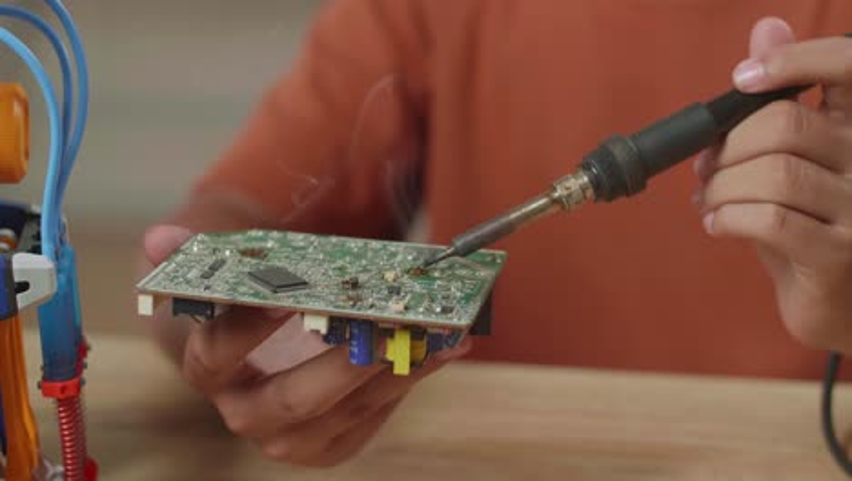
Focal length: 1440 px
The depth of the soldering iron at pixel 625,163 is 573 millimetres.
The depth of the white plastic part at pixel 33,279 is 510 millimetres.
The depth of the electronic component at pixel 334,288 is 537 millimetres.
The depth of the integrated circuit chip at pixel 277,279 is 535 millimetres.
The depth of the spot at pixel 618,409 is 712 millimetres.
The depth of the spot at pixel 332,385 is 604 millimetres.
